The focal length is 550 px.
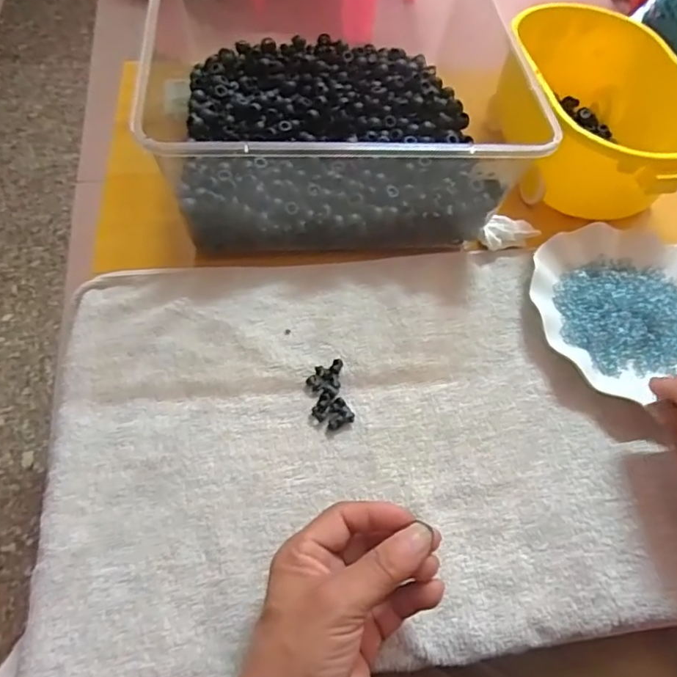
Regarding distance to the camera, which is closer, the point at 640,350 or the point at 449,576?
the point at 449,576

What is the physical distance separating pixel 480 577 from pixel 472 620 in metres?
0.026

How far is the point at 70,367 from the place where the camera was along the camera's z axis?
0.420 m

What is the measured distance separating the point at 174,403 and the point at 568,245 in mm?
366

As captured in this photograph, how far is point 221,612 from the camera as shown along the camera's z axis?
1.138 feet

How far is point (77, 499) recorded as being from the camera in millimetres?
372

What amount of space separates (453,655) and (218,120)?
18.28 inches

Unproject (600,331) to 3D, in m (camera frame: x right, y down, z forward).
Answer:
(0.218, -0.006, 0.454)

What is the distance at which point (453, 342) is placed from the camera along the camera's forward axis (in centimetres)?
46.0

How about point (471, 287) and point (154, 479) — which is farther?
point (471, 287)

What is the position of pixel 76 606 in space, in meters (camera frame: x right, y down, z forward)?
(-0.156, 0.160, 0.340)

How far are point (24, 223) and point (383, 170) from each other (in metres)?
0.895

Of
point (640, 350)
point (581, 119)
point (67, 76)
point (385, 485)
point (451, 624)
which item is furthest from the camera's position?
point (67, 76)

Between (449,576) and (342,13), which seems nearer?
(449,576)

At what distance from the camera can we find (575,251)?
500 millimetres

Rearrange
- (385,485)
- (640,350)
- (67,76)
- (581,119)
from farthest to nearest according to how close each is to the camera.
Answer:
1. (67,76)
2. (581,119)
3. (640,350)
4. (385,485)

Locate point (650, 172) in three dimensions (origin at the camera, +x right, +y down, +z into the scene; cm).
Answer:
(26.6, -14.2, 45.8)

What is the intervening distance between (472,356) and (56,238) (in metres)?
0.961

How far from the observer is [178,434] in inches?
15.75

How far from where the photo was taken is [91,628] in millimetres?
337

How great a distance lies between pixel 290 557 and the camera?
31.8 cm

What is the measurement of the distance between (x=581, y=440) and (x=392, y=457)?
0.148m

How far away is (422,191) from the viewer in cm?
48.0
